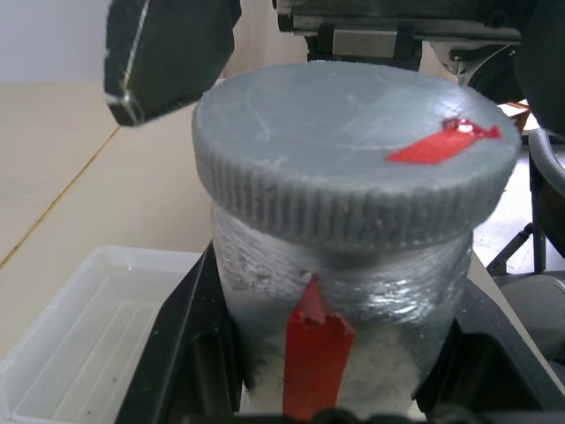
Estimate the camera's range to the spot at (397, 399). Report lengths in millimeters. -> 64 millimeters
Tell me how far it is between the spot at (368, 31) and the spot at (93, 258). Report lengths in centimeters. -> 23.7 centimeters
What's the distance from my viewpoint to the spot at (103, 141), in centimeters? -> 45.9 centimeters
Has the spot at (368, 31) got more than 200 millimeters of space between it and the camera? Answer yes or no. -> no
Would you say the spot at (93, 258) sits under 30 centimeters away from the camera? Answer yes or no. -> yes
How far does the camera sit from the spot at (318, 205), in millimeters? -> 51 millimeters
